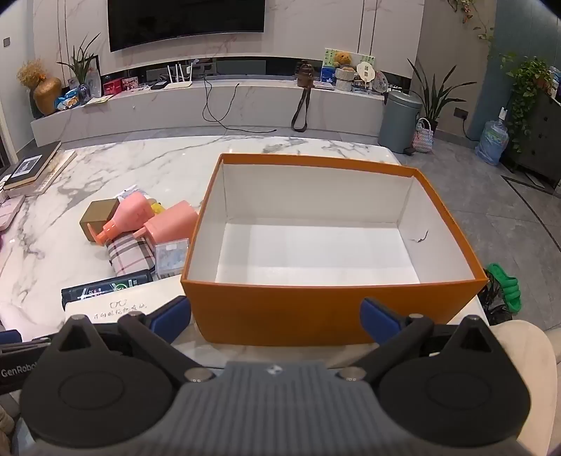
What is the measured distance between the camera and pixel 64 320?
10.46 inches

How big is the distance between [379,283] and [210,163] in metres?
0.433

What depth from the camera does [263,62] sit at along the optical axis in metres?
1.699

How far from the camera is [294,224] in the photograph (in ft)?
1.396

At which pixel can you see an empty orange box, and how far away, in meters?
(273, 316), 0.229 meters

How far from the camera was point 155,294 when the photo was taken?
259 millimetres

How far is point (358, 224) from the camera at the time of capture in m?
0.435

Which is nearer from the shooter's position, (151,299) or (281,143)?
(151,299)

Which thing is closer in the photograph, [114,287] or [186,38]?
[114,287]

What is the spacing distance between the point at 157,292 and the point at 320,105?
1.777m

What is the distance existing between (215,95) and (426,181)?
1.692 m

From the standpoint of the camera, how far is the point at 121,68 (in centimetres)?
158.0

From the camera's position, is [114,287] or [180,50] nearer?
[114,287]

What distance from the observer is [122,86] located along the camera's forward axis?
5.553 ft

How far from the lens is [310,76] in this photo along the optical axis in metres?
1.583

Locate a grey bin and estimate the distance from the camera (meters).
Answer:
(399, 119), 1.502 meters

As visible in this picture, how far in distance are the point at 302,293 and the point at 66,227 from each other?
0.482 metres

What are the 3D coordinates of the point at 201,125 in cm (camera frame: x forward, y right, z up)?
(176.4, -55.4, 81.5)

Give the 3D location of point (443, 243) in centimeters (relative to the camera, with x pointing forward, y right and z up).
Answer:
(29.7, 21.9, -1.1)
